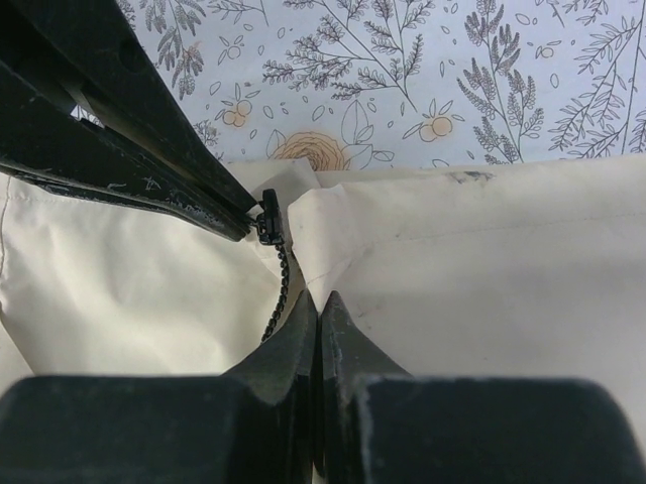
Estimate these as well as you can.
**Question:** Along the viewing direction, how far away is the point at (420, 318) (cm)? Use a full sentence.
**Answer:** From the viewpoint of this photo, the point at (420, 318) is 17.0 cm away.

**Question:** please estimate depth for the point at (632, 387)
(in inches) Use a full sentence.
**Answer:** The estimated depth of the point at (632, 387) from the camera is 6.3 in.

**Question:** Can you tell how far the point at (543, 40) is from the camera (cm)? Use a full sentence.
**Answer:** The depth of the point at (543, 40) is 22.6 cm.

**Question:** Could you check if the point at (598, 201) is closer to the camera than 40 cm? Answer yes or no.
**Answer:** yes

